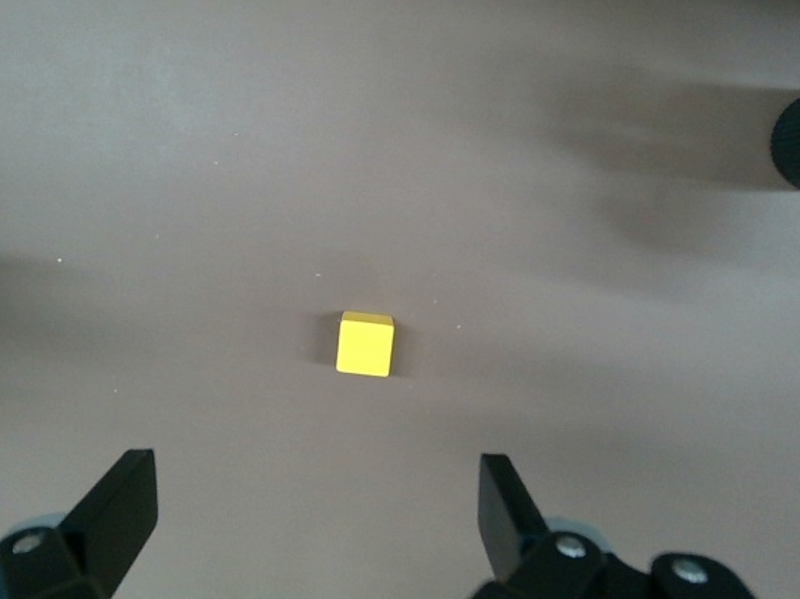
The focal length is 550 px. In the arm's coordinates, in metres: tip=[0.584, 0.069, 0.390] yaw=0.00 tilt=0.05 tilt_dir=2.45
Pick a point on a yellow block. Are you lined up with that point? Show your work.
Yellow block: pixel (366, 335)
Spot straight below the gripper: (361, 293)
Gap right in the image ≈ 0.006 m
Gap up in the image ≈ -0.032 m
Image right, in the arm's axes = (cos(yaw), sin(yaw)) = (cos(0.00), sin(0.00)) = (1.000, 0.000)
Image up, in the arm's axes = (-sin(yaw), cos(yaw)) = (0.000, 1.000)
Move = gap right · image right + gap up · image up = 0.006 · (1.000, 0.000) + (-0.032) · (0.000, 1.000) = (0.006, -0.032) m
New position = tip + move = (0.584, 0.069) + (0.006, -0.032) = (0.590, 0.037) m
Distance to move = √(0.006² + (-0.032)²) = 0.033 m
Lined up (within 0.02 m)? 0.033 ≥ 0.02, so no
